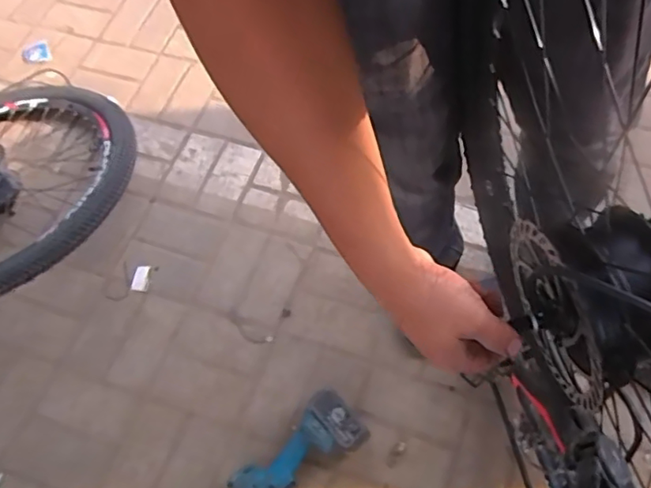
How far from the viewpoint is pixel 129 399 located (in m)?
1.075

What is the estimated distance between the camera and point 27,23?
1.546m

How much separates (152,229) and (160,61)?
0.462 meters

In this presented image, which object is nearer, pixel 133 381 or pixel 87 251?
pixel 133 381

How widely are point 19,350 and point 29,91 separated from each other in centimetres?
65.5

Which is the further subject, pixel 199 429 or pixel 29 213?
pixel 29 213

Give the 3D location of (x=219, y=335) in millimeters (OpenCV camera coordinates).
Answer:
(-205, 181, 1108)

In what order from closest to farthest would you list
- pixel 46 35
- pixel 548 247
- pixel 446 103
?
pixel 548 247
pixel 446 103
pixel 46 35

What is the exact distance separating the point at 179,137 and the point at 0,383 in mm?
628

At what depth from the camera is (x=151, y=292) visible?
1.170 m

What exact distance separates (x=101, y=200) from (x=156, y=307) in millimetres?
235

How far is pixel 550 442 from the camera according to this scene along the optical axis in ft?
1.702

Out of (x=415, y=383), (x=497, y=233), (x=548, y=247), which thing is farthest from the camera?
(x=415, y=383)

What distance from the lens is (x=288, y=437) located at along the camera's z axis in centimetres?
99.0

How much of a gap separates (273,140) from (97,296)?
3.177ft

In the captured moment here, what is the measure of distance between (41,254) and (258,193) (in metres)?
0.429

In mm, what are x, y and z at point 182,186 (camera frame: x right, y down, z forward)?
(-313, -127, 1260)

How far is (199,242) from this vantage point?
119.6cm

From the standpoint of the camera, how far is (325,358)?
3.470ft

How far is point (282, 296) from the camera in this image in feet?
3.688

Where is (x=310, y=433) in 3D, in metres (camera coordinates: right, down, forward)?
(-0.021, 0.324, 0.935)

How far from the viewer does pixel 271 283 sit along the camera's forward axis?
1.139 meters

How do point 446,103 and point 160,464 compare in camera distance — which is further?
point 160,464
